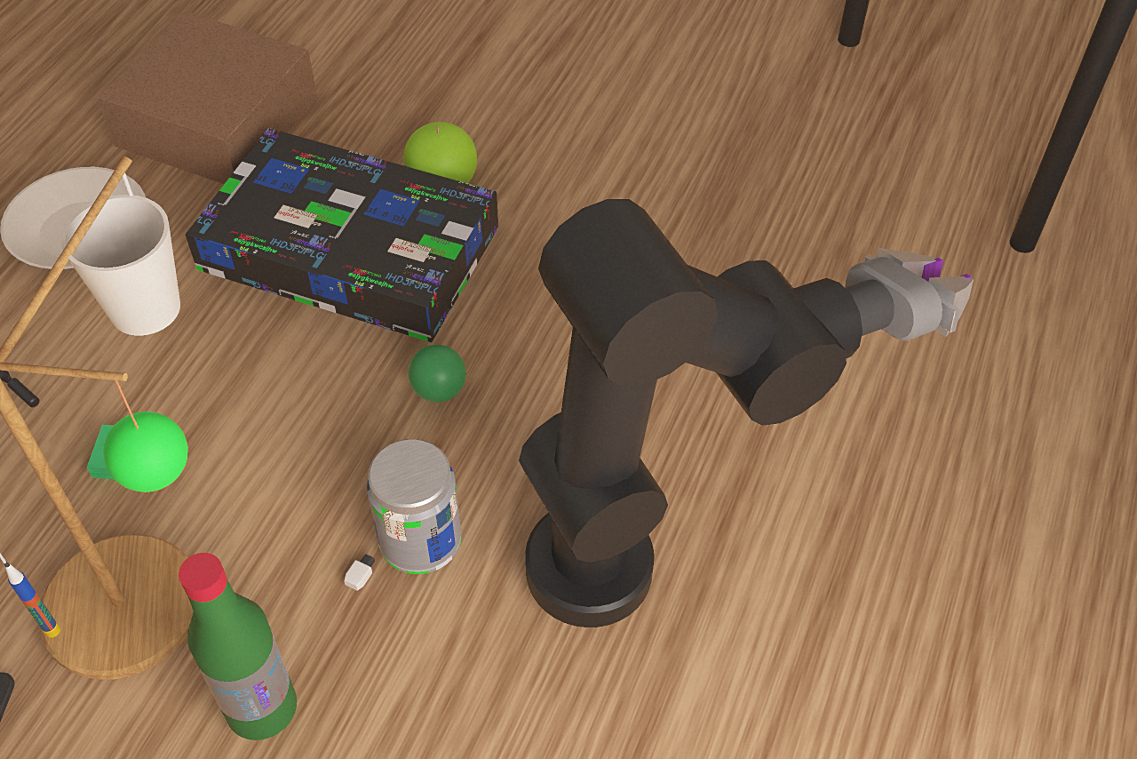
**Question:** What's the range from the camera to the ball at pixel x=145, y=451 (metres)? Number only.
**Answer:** 0.88

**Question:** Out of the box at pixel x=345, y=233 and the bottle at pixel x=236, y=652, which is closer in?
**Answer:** bottle

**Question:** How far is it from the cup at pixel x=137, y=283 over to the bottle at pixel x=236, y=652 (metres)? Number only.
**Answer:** 0.28

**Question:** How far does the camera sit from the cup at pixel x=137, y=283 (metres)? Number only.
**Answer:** 0.90

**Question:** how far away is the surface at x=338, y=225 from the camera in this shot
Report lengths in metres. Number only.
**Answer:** 1.35

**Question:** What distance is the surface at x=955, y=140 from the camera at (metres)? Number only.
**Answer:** 1.51

